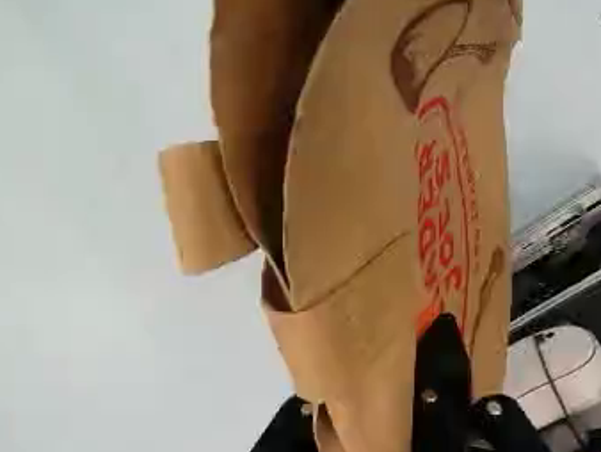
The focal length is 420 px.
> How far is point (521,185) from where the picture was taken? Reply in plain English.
Maybe 73.1 centimeters.
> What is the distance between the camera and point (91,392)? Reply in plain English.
Roughly 117.9 centimeters.
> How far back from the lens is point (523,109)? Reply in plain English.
Looks like 69.2 centimeters.
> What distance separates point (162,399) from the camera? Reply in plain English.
The depth is 112.7 centimeters.
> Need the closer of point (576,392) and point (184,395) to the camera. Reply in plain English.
Closer: point (576,392)
